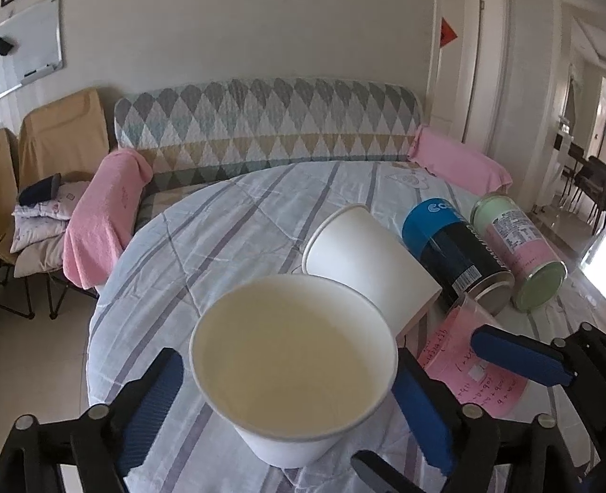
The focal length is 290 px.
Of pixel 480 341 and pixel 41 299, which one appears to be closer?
pixel 480 341

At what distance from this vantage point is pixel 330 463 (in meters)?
0.127

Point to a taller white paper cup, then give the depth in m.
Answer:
(365,263), 0.191 m

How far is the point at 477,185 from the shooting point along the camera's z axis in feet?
3.885

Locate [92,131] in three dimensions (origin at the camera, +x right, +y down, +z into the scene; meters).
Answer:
(-0.913, -0.538, 0.970)

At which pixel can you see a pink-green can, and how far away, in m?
(522, 254), 0.218 m

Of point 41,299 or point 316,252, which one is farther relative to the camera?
point 41,299

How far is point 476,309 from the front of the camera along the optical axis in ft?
0.487

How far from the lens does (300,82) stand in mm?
1263

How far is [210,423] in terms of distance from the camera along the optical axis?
5.54 inches

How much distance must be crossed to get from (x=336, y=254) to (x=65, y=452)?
18.6 centimetres

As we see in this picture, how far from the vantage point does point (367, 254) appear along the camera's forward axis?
0.192 metres

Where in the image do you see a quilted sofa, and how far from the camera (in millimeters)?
[266,116], 1206 millimeters

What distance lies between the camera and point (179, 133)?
1085mm

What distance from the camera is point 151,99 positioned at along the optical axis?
103.1 cm

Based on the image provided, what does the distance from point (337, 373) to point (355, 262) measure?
92mm

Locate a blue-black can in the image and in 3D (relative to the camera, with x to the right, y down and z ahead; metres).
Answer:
[455, 254], at (0.121, 0.004, 0.208)

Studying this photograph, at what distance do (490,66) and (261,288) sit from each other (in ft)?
9.316

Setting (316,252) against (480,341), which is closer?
(480,341)

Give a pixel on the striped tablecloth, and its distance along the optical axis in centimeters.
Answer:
(195, 254), 26.2 centimeters

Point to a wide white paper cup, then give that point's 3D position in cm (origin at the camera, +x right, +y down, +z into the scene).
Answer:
[294, 367], at (-0.3, 5.3, 12.1)

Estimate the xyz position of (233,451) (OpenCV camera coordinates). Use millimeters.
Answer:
(-37, 112, 129)

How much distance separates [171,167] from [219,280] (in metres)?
1.074
